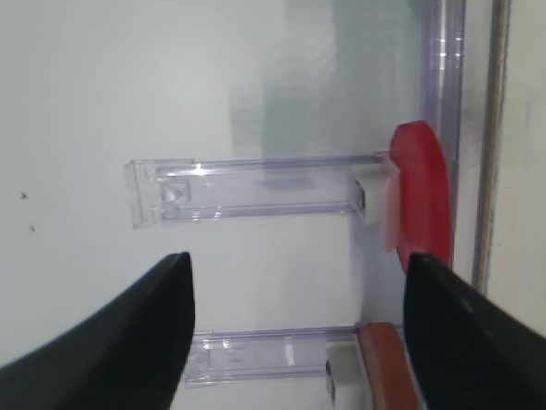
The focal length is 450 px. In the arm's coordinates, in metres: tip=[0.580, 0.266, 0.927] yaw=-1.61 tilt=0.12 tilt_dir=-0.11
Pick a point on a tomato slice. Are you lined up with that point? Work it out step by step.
Tomato slice: pixel (422, 191)
Spot straight below the gripper: (294, 153)
Offset right in the image ≈ 0.053 m
Offset up in the image ≈ -0.002 m
Image right, in the arm's axes = (cos(yaw), sin(yaw)) = (cos(-1.61), sin(-1.61)) = (-0.039, -0.999)
Image up, in the arm's axes = (-sin(yaw), cos(yaw)) = (0.999, -0.039)
Move = offset right · image right + offset up · image up = 0.053 · (-0.039, -0.999) + (-0.002) · (0.999, -0.039) = (-0.004, -0.053) m
Target = tip + move = (0.580, 0.266) + (-0.004, -0.053) = (0.576, 0.213) m
Distance to move = √((-0.004)² + (-0.053)²) = 0.053 m
Lined up (within 0.02 m)? 0.053 ≥ 0.02, so no
